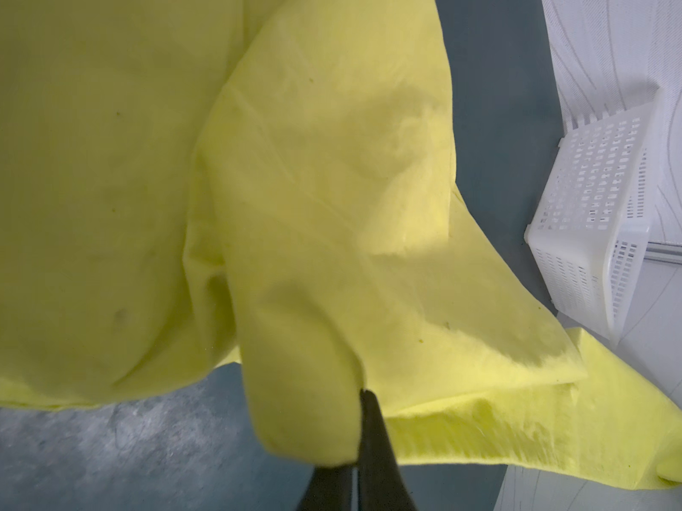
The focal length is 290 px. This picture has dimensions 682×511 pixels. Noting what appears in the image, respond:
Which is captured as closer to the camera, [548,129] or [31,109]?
[31,109]

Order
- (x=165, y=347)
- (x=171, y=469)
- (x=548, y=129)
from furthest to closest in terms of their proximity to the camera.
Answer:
(x=548, y=129) → (x=171, y=469) → (x=165, y=347)

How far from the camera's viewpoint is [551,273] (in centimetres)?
41.7

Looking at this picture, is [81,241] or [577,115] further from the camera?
[577,115]

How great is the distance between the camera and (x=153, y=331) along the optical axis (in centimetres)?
11.6

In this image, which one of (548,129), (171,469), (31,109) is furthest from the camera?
(548,129)

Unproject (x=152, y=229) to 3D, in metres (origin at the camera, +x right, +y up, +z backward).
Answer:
(-0.072, 0.010, -0.114)

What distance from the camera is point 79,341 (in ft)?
0.34

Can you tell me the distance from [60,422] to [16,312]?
5.9 centimetres

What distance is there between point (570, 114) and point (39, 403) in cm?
62.0

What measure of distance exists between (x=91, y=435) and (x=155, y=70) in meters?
0.15

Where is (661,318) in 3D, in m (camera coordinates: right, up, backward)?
(0.642, -0.118, -0.543)

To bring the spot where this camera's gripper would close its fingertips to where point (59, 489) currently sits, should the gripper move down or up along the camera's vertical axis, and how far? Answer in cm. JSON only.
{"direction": "down", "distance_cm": 4.6}

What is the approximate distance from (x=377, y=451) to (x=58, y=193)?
122mm

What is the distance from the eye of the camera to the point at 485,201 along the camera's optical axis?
318 millimetres

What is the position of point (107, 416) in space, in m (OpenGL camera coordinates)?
(-0.105, -0.068, -0.137)

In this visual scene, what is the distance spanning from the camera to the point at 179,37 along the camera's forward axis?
10.7 centimetres

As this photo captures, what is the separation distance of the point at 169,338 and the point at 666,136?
62.9cm

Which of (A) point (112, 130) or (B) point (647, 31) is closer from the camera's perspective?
(A) point (112, 130)

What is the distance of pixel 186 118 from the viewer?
0.373 ft

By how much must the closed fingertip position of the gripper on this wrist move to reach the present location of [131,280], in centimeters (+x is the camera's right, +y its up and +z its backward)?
(-8.3, 3.9, -1.5)

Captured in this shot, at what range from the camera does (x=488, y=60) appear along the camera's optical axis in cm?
27.4

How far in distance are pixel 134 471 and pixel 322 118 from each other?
182 millimetres

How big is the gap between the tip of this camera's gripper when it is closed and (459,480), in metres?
0.43

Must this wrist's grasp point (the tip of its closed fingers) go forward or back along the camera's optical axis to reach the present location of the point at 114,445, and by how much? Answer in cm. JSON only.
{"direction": "forward", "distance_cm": 4.4}

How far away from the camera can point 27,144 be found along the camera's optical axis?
0.302ft

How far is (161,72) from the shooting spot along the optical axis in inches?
4.20
